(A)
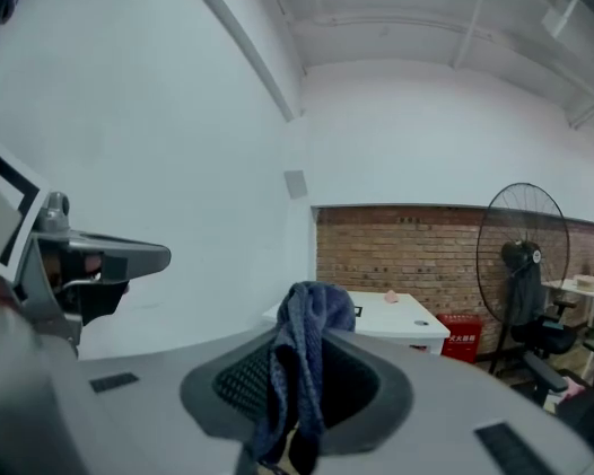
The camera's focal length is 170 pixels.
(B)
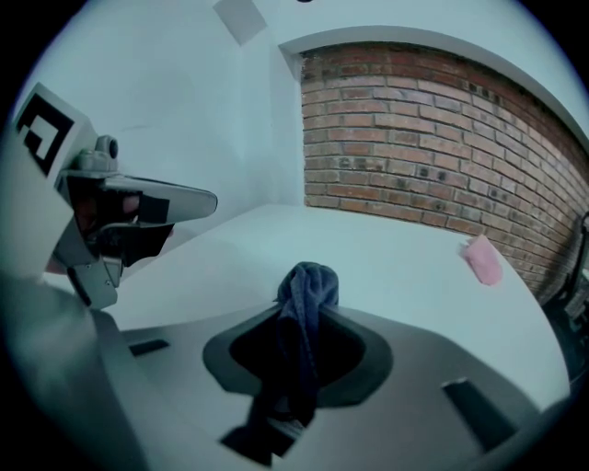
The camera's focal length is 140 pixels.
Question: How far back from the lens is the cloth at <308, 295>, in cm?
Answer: about 10 centimetres

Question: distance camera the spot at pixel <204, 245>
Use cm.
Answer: about 28 centimetres

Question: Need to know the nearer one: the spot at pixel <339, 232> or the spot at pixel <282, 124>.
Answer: the spot at pixel <339, 232>

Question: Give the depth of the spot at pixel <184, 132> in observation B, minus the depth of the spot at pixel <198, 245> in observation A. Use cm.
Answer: -26 centimetres

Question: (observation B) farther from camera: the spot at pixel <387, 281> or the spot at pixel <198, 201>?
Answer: the spot at pixel <387, 281>

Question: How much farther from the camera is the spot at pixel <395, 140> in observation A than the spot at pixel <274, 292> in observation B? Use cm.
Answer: 103 centimetres

